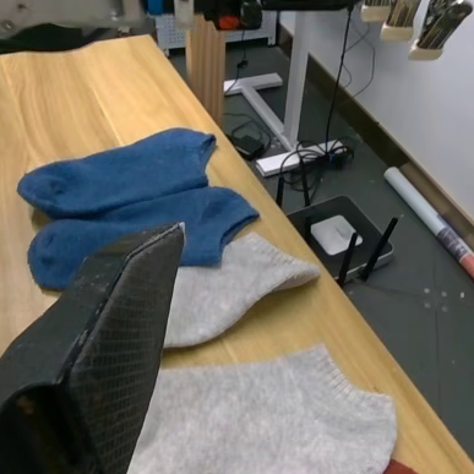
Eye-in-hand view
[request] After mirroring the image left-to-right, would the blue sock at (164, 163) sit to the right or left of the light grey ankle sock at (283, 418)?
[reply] Right
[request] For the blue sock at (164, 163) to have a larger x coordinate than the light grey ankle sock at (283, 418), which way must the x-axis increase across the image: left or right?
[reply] Left
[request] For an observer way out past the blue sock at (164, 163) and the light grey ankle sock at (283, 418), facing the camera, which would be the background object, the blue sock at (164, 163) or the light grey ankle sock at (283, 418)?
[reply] The light grey ankle sock
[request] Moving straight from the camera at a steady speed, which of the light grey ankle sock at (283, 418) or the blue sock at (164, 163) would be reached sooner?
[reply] The light grey ankle sock
